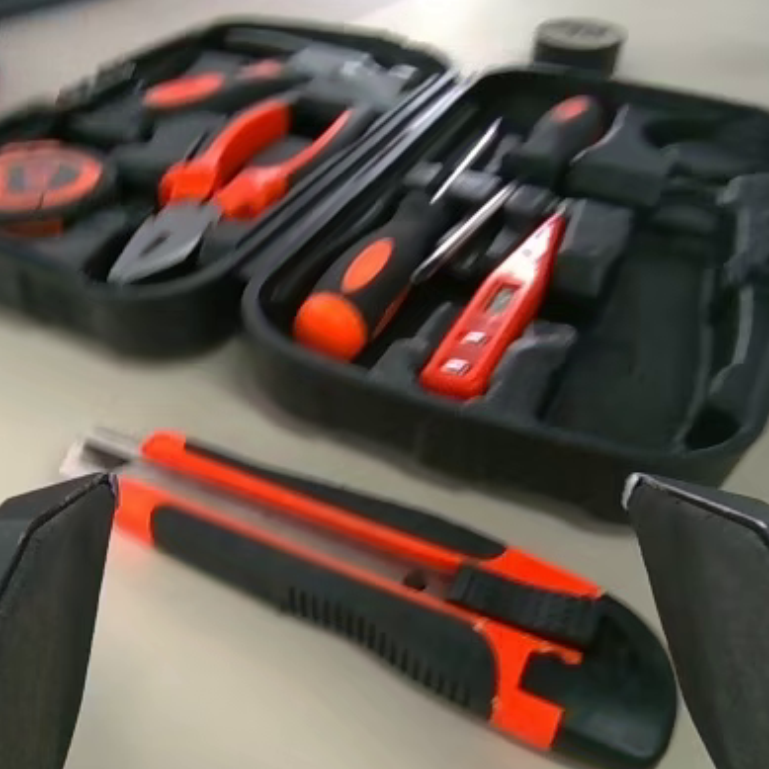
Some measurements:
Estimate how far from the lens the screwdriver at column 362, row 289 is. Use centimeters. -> 22.5 cm.
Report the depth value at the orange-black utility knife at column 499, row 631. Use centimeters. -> 15.6 cm.
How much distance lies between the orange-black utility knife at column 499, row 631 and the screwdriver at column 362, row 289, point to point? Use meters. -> 0.111 m.
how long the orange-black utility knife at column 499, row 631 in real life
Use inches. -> 5.4 in.
